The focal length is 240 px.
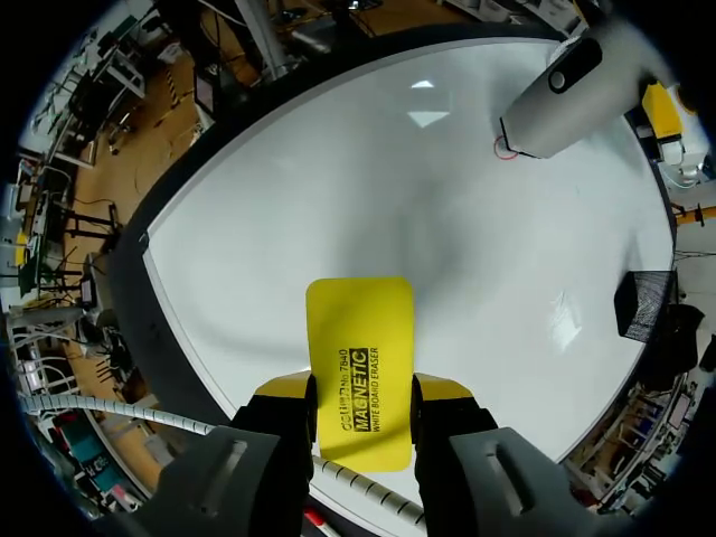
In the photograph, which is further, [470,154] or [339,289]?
[470,154]

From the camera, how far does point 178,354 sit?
0.183 metres

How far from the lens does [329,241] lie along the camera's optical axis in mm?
179

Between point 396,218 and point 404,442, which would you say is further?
point 396,218

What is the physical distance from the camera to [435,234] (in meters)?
0.178

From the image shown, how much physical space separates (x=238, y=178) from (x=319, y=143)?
0.080 metres

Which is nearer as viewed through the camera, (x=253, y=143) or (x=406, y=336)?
(x=406, y=336)

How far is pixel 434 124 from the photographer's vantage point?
17.7 centimetres

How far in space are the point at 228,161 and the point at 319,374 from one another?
20.7 centimetres

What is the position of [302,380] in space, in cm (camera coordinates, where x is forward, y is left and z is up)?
(8.9, 2.6, -4.5)

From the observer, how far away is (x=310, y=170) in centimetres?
18.0

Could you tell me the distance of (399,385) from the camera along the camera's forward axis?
0.327 ft

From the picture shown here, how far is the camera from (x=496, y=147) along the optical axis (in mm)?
176

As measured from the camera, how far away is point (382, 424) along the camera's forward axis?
93 mm

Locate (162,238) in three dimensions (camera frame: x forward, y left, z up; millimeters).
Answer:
(183, 216, 38)

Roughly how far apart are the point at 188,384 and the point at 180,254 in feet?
0.458

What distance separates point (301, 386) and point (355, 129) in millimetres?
196

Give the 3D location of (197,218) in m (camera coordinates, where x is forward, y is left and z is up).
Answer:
(0.182, 0.160, 0.053)

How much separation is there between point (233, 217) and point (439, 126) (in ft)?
0.662

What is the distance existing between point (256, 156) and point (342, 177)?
0.086 meters

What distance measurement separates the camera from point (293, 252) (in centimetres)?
18.0
